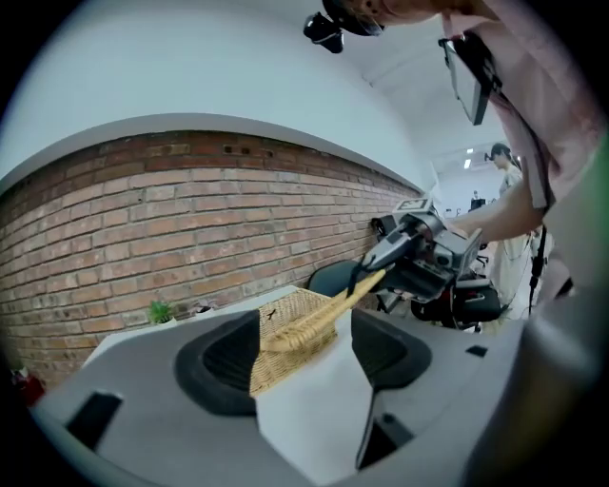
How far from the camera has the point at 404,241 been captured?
0.589ft

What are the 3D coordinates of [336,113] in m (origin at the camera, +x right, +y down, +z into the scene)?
(0.190, -0.783, 0.689)

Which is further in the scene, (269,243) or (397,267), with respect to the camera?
(269,243)

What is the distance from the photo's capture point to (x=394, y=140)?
128.7 cm

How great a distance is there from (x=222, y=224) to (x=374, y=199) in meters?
1.141

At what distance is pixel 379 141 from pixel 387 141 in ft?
0.878

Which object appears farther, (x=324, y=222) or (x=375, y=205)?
(x=375, y=205)

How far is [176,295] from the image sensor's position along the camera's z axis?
1.235 feet

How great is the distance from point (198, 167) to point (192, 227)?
228 millimetres

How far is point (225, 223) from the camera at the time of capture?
0.491 m

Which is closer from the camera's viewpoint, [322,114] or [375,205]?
[322,114]

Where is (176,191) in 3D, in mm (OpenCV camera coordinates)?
(-449, -177, 387)

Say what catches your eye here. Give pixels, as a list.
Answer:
- lid (315, 323)

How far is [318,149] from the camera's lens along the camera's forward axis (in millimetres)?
709

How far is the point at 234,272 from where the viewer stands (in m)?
0.502

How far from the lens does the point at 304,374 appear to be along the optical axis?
0.231 meters

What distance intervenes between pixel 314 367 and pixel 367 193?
3.778 feet

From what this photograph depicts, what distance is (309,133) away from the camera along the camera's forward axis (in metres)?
0.558
